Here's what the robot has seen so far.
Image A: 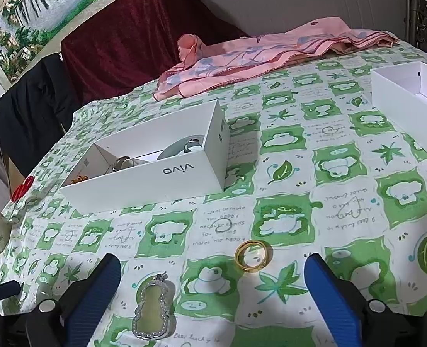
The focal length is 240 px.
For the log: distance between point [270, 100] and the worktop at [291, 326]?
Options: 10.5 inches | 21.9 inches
10.5 inches
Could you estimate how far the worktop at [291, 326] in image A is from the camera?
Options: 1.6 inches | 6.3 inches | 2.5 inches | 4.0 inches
4.0 inches
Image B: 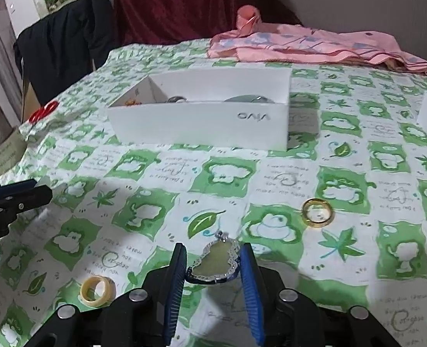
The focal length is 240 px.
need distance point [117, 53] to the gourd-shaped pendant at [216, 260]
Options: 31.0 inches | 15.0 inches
31.0 inches
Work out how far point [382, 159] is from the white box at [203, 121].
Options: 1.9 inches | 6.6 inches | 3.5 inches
6.6 inches
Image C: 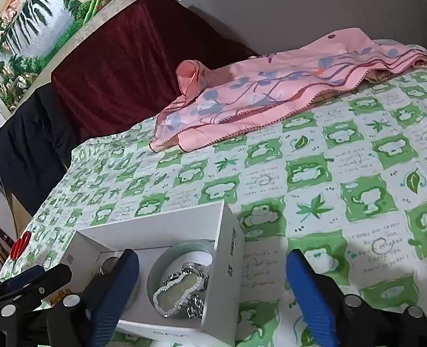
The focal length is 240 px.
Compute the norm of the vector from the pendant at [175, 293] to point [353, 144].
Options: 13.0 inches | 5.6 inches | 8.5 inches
8.5 inches
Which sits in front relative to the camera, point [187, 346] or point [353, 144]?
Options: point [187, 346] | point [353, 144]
point [187, 346]
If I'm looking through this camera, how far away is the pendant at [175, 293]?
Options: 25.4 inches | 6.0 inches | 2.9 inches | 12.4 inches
6.0 inches
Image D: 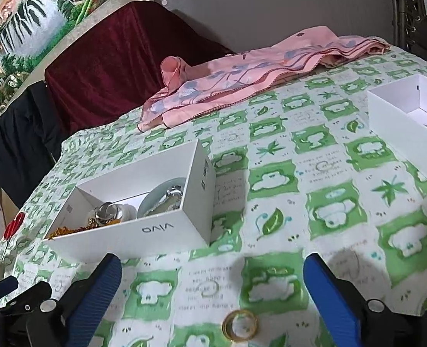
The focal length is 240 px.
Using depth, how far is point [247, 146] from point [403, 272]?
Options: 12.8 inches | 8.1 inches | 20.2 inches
8.1 inches
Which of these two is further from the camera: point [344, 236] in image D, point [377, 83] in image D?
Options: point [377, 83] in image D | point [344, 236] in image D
point [377, 83] in image D
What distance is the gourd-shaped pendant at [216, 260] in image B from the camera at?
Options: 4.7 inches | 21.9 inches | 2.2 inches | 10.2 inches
4.7 inches
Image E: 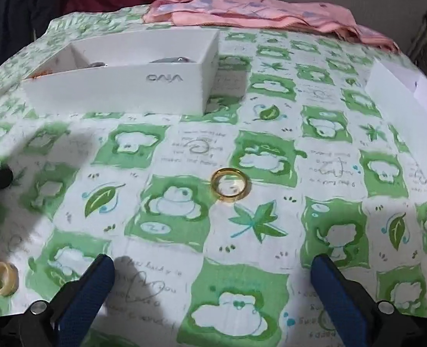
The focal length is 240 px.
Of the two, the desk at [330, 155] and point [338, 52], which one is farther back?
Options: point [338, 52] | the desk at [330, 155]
point [338, 52]
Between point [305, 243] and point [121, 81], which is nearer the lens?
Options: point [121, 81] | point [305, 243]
point [305, 243]
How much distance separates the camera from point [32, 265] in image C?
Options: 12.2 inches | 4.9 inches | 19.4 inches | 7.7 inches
12.2 inches
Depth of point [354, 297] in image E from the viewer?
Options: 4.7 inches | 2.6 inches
2.6 inches
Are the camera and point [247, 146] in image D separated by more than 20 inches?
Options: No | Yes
No
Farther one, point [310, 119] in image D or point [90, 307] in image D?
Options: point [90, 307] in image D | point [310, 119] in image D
point [310, 119] in image D
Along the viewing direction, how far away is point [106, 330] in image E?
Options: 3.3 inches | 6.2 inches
3.3 inches
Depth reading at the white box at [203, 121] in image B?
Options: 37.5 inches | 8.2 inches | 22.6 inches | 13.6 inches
8.2 inches
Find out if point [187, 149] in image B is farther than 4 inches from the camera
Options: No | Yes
Yes
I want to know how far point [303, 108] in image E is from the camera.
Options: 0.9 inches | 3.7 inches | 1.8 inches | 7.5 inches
7.5 inches
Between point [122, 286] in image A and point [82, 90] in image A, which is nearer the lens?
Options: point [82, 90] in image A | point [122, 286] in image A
point [122, 286] in image A
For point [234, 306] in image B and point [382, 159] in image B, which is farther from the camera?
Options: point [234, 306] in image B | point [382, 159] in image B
point [382, 159] in image B
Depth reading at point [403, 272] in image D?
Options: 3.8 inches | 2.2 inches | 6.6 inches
3.8 inches
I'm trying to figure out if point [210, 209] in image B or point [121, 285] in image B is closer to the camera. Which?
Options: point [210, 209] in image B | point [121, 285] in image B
point [121, 285] in image B
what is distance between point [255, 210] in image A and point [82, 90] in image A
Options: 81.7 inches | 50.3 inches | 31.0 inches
31.0 inches
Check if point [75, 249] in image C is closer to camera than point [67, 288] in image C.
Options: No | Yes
No
